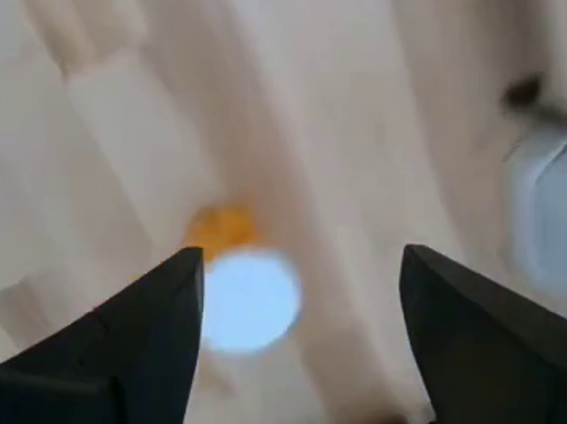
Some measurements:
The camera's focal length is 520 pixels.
Q1. Work out how far left or right the white cap at (250, 296) is from the claw.
A1. 0.013 meters left

Q2. Give the along-axis distance from the fingertip plane to the white cap at (250, 296).
A2. roughly 0.086 meters

Q3. wrist cam: the white cap at (250, 296) above or below the jaws' center line, how far
A3. 0.064 meters down

